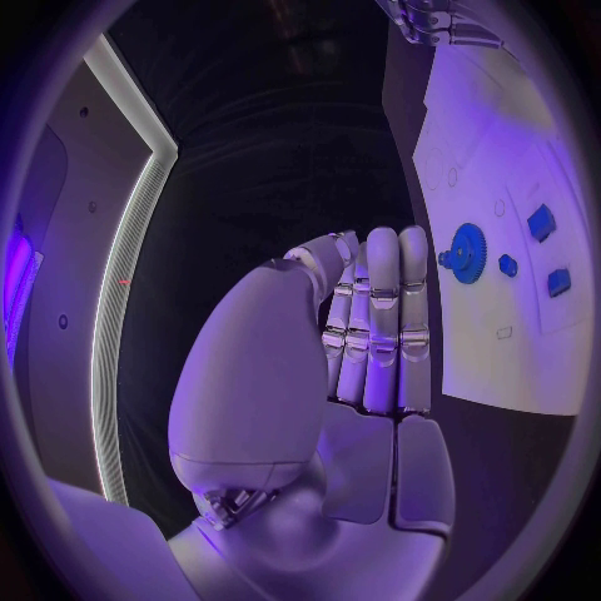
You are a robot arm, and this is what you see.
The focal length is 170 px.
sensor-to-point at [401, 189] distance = 0.595 meters
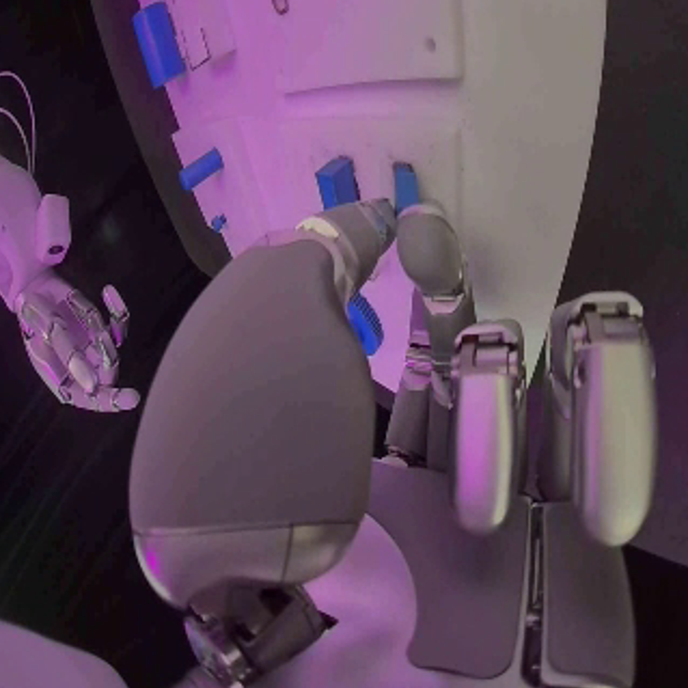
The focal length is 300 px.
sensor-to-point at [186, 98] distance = 0.225 meters
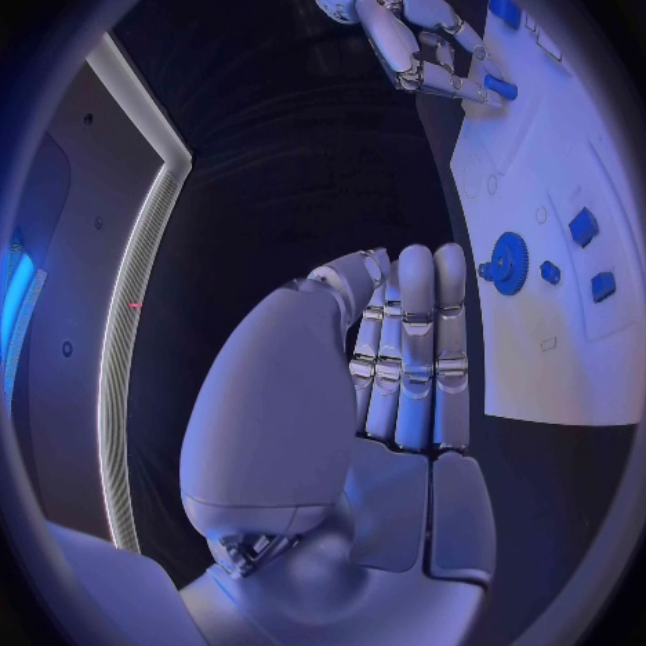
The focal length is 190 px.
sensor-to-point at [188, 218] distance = 1.168 meters
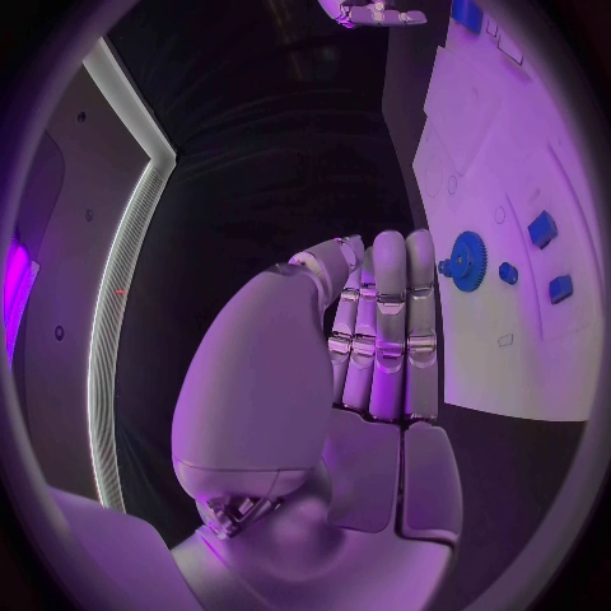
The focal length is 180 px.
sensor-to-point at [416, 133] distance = 0.251 meters
